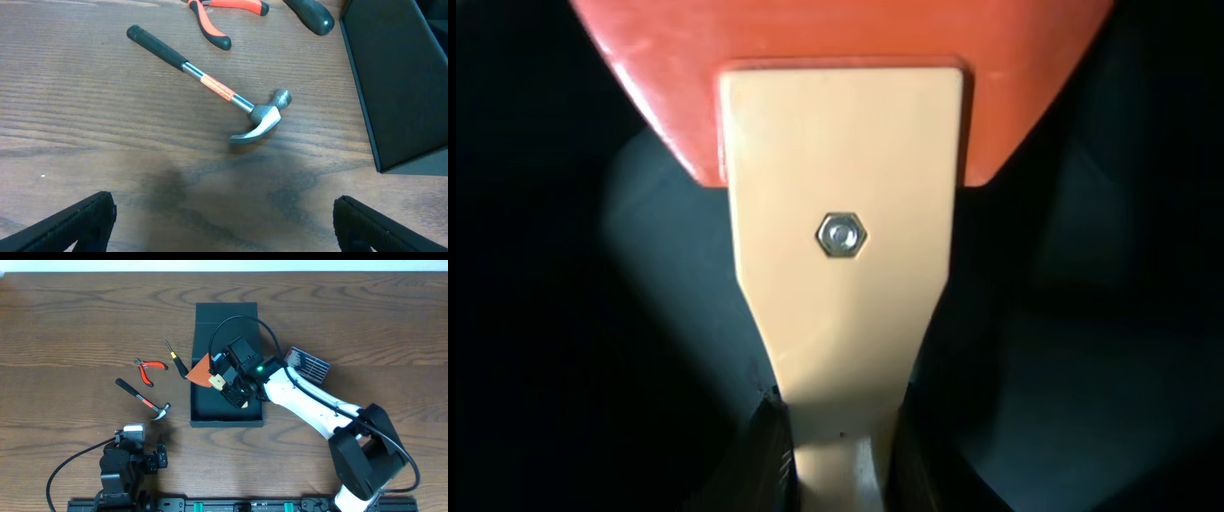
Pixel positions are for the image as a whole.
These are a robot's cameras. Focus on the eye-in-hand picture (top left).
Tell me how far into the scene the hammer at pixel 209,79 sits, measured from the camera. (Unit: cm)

20.6 cm

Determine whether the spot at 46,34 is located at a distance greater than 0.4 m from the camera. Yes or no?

No

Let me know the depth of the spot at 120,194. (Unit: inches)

6.7 in

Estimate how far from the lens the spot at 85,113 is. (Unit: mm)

203 mm

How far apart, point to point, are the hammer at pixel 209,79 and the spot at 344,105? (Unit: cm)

12.4 cm

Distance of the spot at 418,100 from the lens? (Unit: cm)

13.6 cm

